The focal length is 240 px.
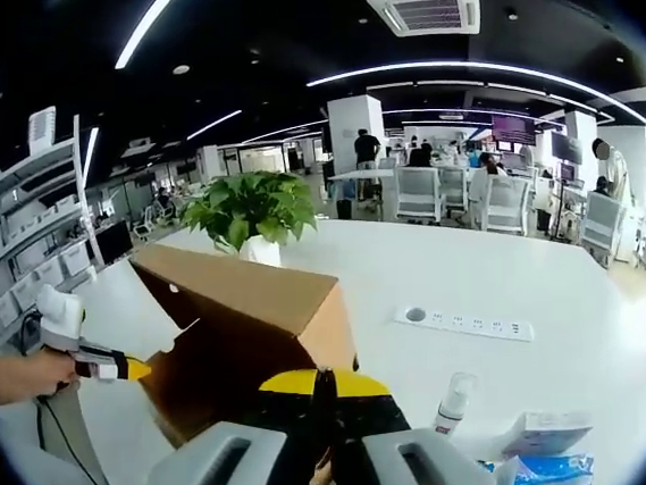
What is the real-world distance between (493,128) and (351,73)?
258.2 cm

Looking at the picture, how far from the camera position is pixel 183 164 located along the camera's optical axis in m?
5.49

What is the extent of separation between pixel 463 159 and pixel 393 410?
5.73m

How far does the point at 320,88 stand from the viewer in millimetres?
4515

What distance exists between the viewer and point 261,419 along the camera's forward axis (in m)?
0.06

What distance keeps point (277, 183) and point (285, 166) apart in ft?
18.29

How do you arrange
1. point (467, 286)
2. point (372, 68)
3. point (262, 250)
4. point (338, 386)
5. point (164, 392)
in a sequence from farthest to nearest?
1. point (372, 68)
2. point (262, 250)
3. point (467, 286)
4. point (164, 392)
5. point (338, 386)

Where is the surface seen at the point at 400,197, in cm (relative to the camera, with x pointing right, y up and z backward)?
(79.7, 47.8, -237.4)

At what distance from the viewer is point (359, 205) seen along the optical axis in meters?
4.51

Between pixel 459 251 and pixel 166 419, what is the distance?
2.648ft

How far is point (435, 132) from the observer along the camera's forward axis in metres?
5.38

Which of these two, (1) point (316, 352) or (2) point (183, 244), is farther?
(2) point (183, 244)

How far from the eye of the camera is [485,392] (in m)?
0.23

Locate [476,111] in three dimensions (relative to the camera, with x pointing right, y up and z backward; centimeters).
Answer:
(393.4, 348.3, -463.0)

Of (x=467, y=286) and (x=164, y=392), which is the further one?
(x=467, y=286)

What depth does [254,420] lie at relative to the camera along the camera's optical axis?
0.06 meters

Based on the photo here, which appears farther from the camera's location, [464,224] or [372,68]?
[372,68]

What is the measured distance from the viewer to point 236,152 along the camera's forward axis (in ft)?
18.50

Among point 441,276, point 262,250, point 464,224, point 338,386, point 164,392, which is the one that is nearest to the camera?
point 338,386

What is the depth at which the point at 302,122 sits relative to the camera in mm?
5502

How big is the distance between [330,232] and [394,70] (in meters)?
4.61

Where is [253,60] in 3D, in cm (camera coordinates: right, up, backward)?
(-107.6, 285.9, -284.2)

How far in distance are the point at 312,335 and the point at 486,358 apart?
0.36 m
